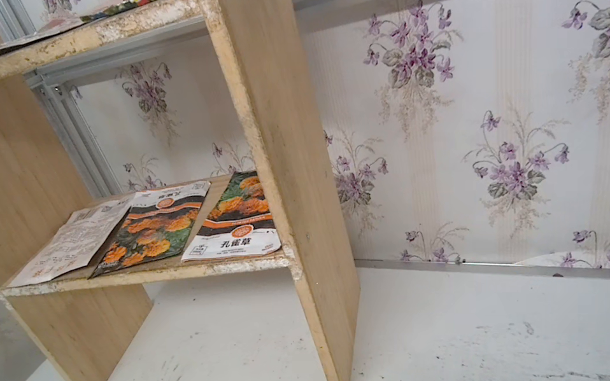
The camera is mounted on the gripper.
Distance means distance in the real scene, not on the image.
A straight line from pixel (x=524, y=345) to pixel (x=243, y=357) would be 369 millimeters long.
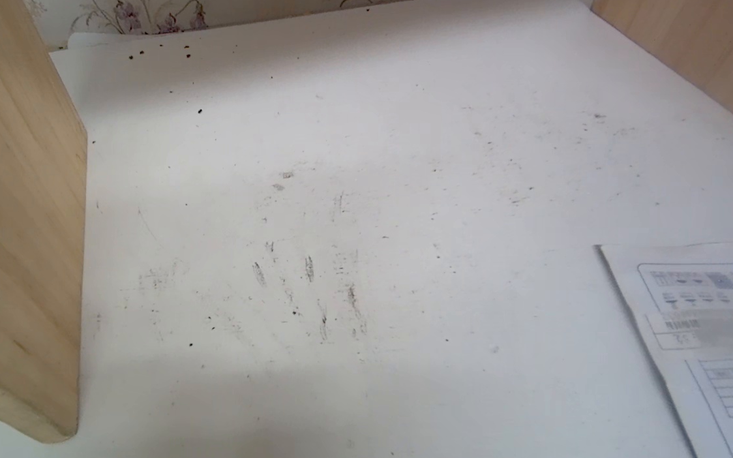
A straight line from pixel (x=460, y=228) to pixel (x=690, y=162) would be 128 millimeters long.
